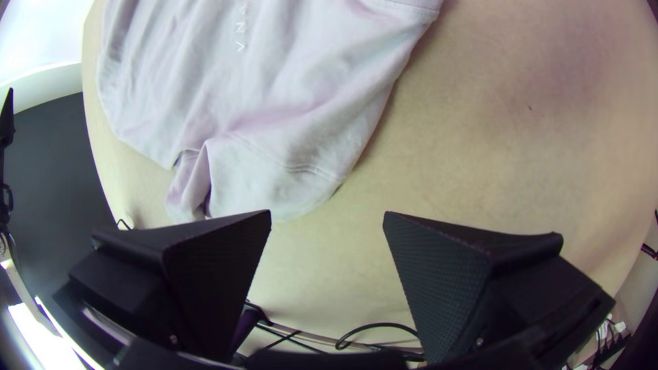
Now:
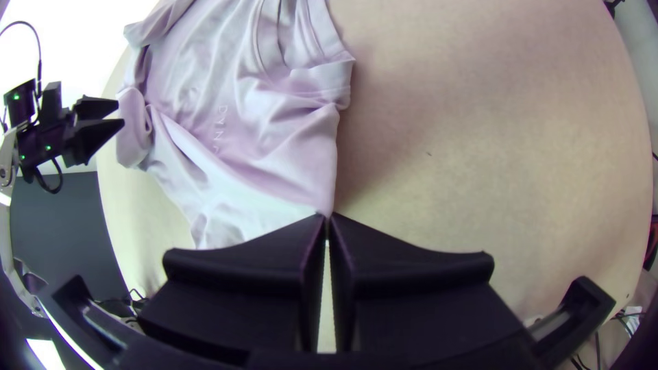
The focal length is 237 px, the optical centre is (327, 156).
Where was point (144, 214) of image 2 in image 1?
[136, 134]
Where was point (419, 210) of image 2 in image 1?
[507, 163]
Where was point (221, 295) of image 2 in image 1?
on the gripper
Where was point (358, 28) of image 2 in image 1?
out of view
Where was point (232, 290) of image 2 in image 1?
on the gripper
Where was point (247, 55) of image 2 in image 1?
out of view
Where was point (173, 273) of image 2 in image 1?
on the gripper
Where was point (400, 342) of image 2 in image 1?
on the gripper
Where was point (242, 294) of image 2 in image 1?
on the gripper
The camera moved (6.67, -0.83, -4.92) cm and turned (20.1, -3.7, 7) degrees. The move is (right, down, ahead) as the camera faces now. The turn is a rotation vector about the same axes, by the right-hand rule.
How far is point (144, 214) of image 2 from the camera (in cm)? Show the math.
In image 1: (136, 134)
Lens distortion: too large to triangulate
Depth by eye ≈ 33.6 cm
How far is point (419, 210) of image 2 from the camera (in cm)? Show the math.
In image 1: (507, 163)
Lens distortion: too large to triangulate
Depth by eye ≈ 16.3 cm
